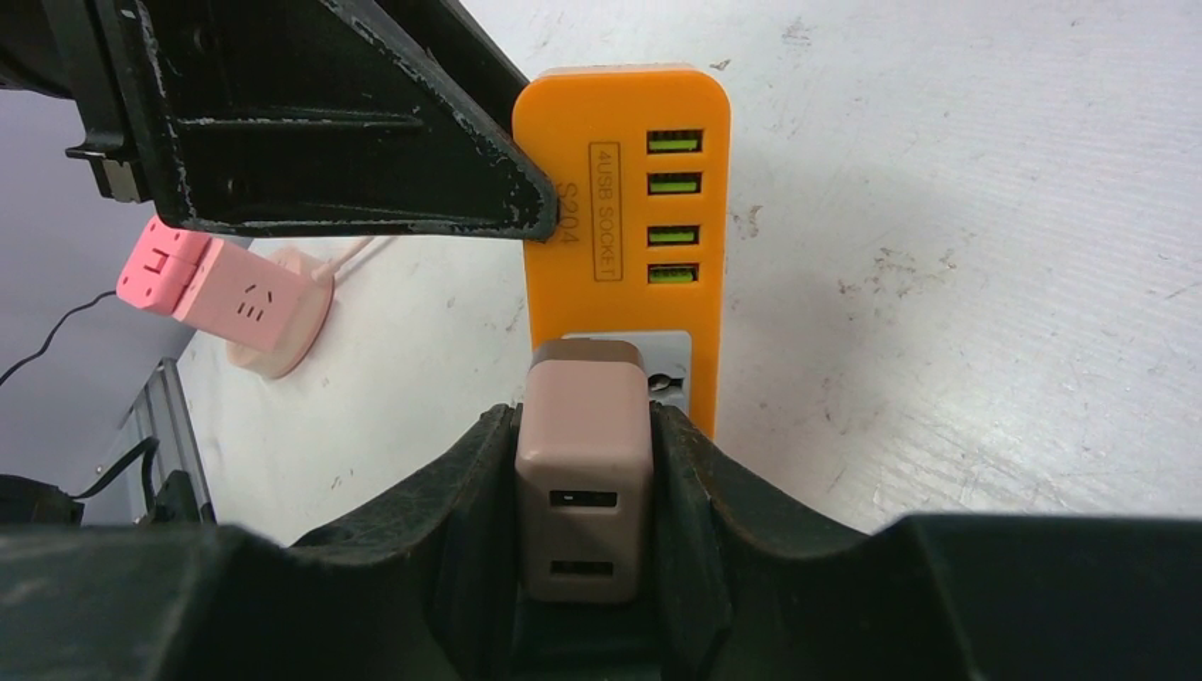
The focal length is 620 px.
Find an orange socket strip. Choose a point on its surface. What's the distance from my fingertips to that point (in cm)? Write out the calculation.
Where the fingertips would meet: pixel (583, 415), depth ≈ 14.9 cm
Orange socket strip: pixel (624, 126), depth ≈ 13.5 cm
Forward = object depth − fingertip depth = 13.5 − 14.9 = -1.4 cm
Right of the fingertips ≈ 0.9 cm
Down from the fingertips ≈ -6.5 cm
Straight-line distance = √(forward² + right² + down²) = √((-1.4)² + 0.9² + (-6.5)²) = 6.7 cm
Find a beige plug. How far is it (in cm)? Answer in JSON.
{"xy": [581, 464], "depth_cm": 11.1}
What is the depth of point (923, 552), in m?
0.03
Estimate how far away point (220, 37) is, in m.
0.13
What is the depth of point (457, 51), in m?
0.16
